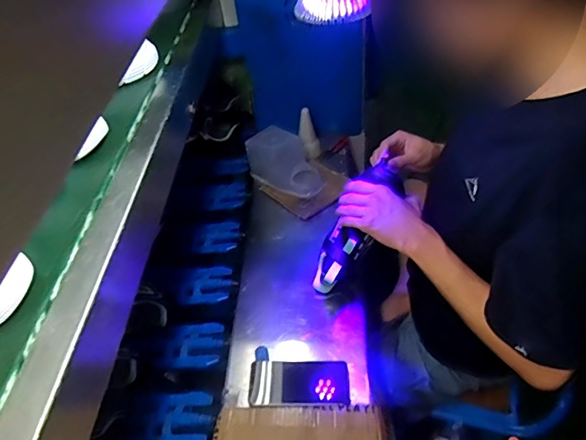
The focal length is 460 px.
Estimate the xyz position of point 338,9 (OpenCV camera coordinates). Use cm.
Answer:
(5.1, -23.5, 51.0)

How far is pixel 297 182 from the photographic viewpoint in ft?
3.58

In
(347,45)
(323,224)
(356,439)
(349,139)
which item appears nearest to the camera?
(356,439)

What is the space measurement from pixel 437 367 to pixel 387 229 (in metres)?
0.35

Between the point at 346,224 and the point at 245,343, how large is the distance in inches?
11.46

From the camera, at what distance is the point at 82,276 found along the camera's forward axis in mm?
448

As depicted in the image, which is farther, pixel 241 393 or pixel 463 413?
pixel 463 413

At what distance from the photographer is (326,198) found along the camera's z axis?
106.1cm

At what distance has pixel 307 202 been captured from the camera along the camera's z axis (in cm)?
105.9

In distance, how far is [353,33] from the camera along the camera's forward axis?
3.606 feet

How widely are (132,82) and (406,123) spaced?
2.369ft

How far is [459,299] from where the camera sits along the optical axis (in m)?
0.65

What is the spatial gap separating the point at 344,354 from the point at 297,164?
502mm

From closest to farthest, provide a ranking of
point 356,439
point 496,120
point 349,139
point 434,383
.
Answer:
point 496,120 < point 356,439 < point 434,383 < point 349,139

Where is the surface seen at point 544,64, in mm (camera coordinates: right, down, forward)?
(361, -223, 655)

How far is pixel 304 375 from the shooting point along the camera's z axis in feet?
2.48

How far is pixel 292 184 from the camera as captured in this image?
1085 millimetres

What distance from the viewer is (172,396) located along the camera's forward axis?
785mm

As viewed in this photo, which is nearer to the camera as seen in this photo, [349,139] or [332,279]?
[332,279]

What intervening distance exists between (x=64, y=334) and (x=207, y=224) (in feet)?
2.42

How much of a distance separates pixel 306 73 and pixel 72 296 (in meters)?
0.90

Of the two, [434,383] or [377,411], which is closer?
[377,411]

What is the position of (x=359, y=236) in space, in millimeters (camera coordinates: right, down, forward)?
(110, 28, 759)
